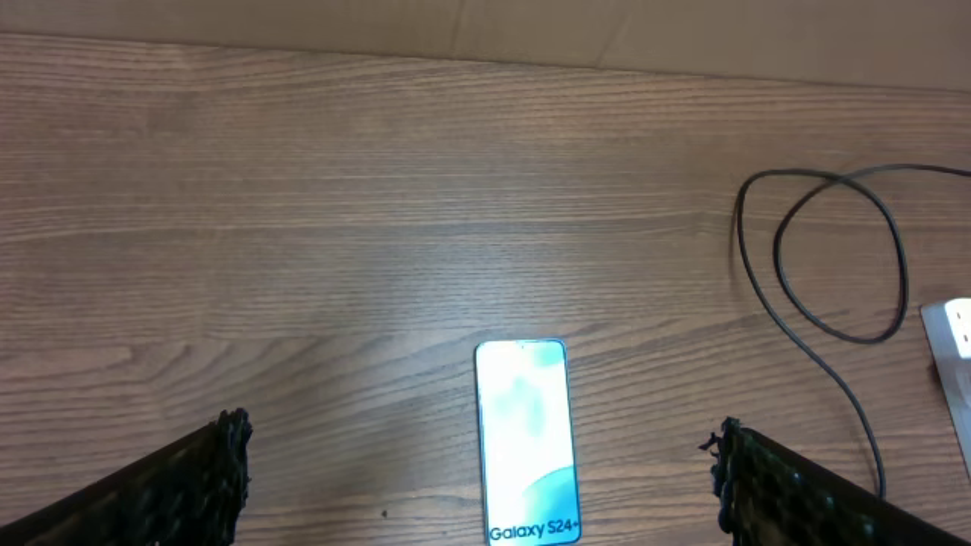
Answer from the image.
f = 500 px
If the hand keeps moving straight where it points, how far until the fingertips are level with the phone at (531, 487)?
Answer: 0.198 meters
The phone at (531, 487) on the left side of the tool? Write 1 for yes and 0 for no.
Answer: 0
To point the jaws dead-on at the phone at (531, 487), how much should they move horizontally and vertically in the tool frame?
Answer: right 0.035 meters and down 0.243 meters
